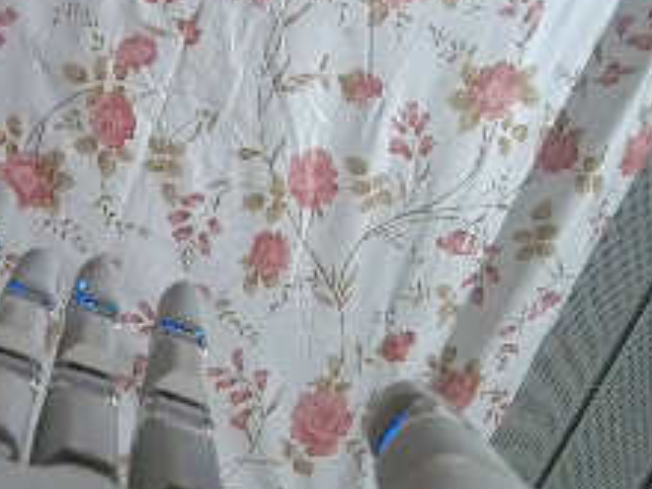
Query: what depth is the spot at pixel (585, 451) at
(A) 1.69 meters (B) 1.03 meters (C) 2.77 meters
Result: A
Query: From the camera, how far is the spot at pixel (312, 466)?
(A) 0.85 meters (B) 1.51 meters (C) 0.48 meters (D) 2.69 meters
Result: A
Query: Tell me which of the spot at pixel (315, 318) and the spot at pixel (105, 179) is more distant from the lens.
(A) the spot at pixel (105, 179) (B) the spot at pixel (315, 318)
Result: B
Query: What's the distance from my viewpoint to the spot at pixel (549, 265)?
(A) 0.91 meters (B) 0.53 meters
Result: A
Query: In the actual world, the spot at pixel (585, 451) is how far from the spot at pixel (312, 466)?
(A) 4.69 meters (B) 0.48 meters (C) 1.03 meters (D) 2.20 meters
Result: C
Query: Could you work out the distance between the spot at pixel (419, 185) and the spot at pixel (105, 179)?
(A) 0.36 meters (B) 0.17 meters
Result: A
